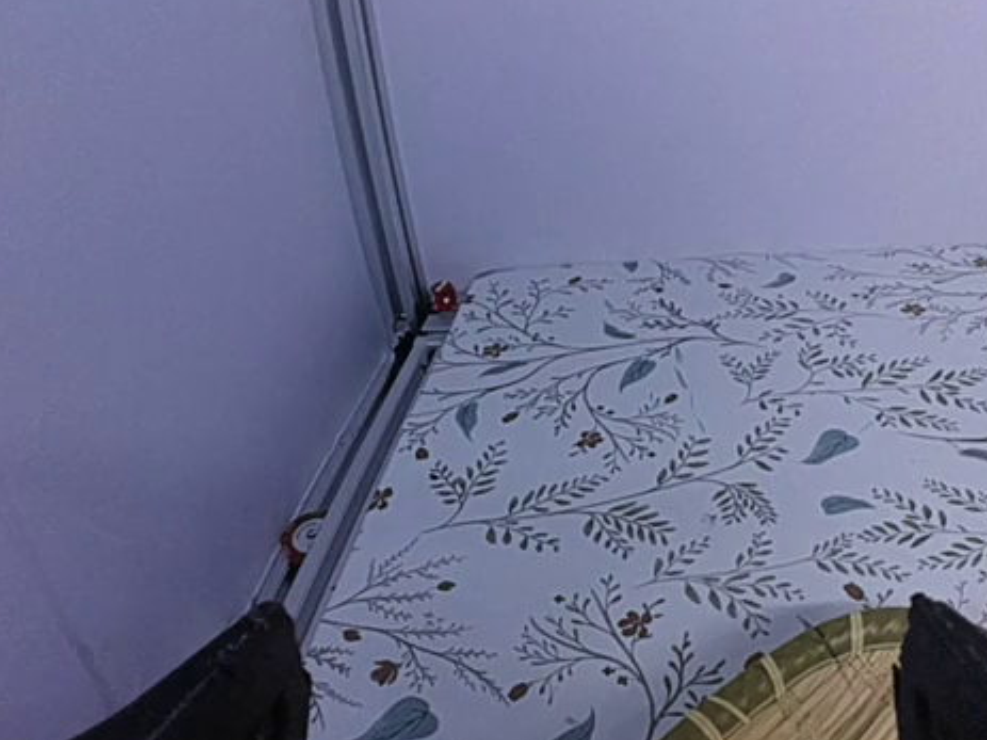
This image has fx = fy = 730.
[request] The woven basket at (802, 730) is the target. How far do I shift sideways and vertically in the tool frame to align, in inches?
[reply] Aligning the claw with the woven basket at (802, 730) in the gripper frame takes 2.4 inches right and 4.5 inches down.
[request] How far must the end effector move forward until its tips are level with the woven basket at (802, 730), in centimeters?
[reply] Along the tool axis, the woven basket at (802, 730) sits beyond the tool tip by 4.8 centimeters.
